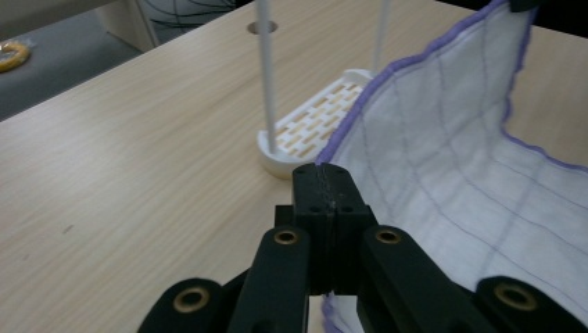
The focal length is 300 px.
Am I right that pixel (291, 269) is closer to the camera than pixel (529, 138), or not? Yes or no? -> Yes
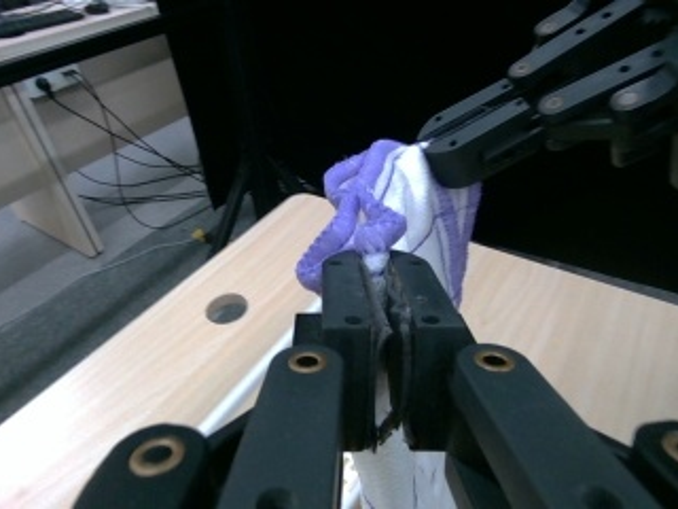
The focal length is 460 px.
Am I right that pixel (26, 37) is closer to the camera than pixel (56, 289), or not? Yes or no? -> Yes
